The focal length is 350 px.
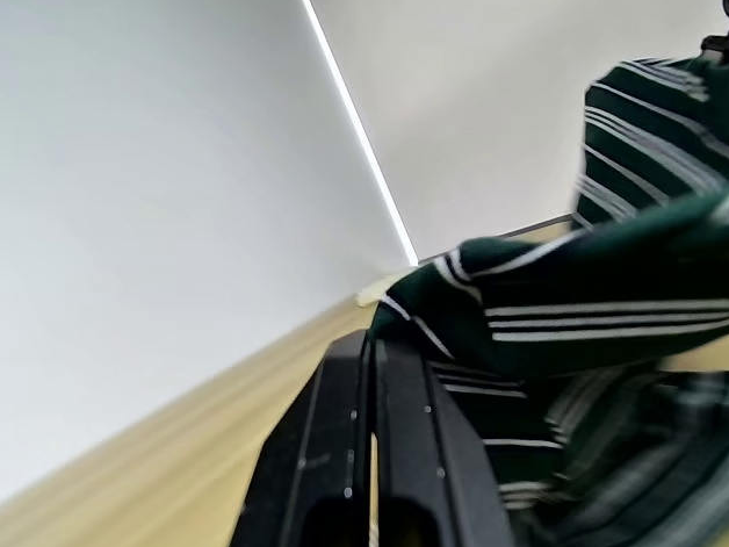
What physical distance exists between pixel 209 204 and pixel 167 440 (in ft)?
1.427

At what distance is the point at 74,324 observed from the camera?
551 millimetres

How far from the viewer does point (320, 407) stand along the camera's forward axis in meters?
0.065

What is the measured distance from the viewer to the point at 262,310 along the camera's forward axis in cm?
76.4

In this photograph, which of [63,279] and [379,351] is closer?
[379,351]

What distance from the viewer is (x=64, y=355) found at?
53.8 centimetres

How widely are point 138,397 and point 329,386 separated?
0.679m

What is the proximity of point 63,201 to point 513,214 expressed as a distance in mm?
909

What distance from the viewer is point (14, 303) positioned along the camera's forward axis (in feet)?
1.659

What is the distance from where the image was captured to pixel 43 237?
0.533 m

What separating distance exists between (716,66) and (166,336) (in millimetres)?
735

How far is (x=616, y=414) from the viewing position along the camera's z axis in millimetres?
134

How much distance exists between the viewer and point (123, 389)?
58.5cm

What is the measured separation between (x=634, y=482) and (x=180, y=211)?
2.401ft

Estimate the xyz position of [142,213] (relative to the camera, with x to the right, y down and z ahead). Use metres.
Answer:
(-0.390, -0.105, 0.629)

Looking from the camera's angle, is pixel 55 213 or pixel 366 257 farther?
pixel 366 257

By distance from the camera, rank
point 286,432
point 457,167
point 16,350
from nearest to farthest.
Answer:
point 286,432, point 16,350, point 457,167

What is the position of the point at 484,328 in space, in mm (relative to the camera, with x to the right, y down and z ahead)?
(32, 15, 92)

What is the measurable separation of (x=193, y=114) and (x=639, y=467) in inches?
32.00

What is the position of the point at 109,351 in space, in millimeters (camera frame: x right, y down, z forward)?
(-421, 129, 578)

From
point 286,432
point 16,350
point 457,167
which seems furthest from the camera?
point 457,167

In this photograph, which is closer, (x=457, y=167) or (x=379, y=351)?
(x=379, y=351)

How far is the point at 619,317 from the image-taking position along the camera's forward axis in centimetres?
9.1
